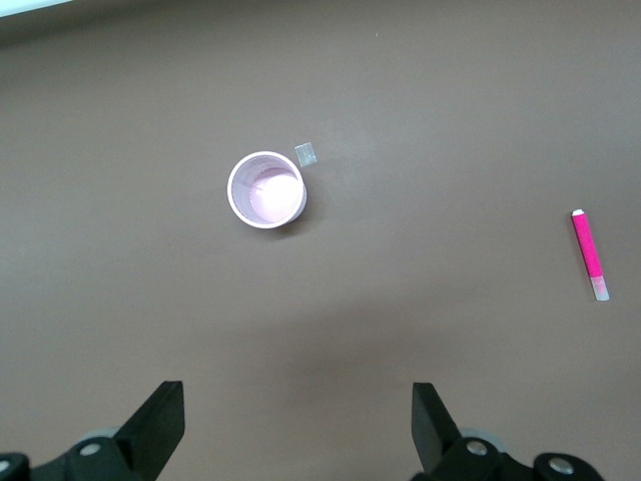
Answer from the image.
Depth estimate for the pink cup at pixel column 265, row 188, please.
0.545 m.
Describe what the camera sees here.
A plain grey-brown surface holds a whitish cup with a small pale square scrap beside it, and a bright pink marker-like stick lies off to the right. Two dark gripper fingers reach in from the bottom corners.
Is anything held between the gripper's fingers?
No, nothing is held.
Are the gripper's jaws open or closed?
They are open.
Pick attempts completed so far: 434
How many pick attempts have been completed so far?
So far, 434 pick attempts have been completed.
